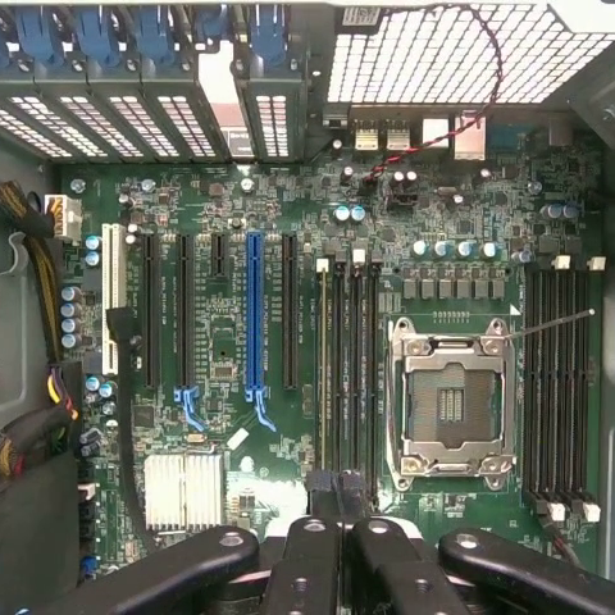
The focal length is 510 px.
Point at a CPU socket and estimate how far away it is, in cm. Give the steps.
Position in the image: (451, 399)
Opposite edges: (450, 475), (452, 335)
Size in the image = sqrt((452 - 450)^2 + (475 - 335)^2) = 140 px
True size ≈ 8.3 cm
Depth = focal length * true size / size in the image = 510 * 8.3 / 140 = 30.2 cm
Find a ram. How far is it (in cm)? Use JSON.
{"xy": [323, 372], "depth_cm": 30.1}
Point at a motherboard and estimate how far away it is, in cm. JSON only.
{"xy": [277, 424], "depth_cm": 30.3}
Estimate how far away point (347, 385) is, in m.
0.30
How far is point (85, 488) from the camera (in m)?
0.30
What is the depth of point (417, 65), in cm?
22.3
